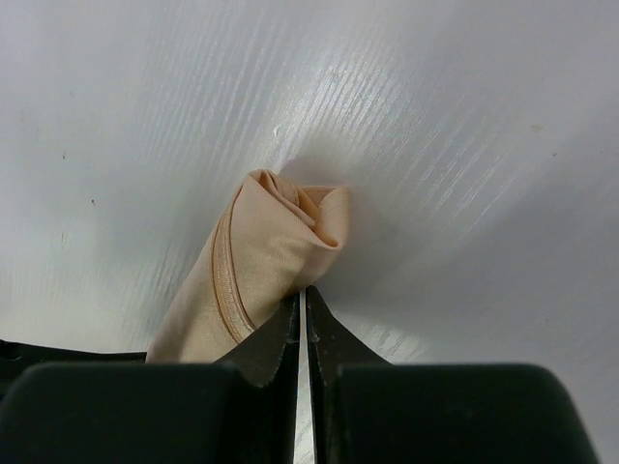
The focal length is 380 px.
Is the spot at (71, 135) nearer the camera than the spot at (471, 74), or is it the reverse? spot at (471, 74)
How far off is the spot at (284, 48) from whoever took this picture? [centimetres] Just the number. 13
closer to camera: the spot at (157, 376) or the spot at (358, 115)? spot at (157, 376)
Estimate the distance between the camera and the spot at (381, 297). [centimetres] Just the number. 14
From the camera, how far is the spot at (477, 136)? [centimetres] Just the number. 11
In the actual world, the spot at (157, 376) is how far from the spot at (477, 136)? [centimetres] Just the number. 11
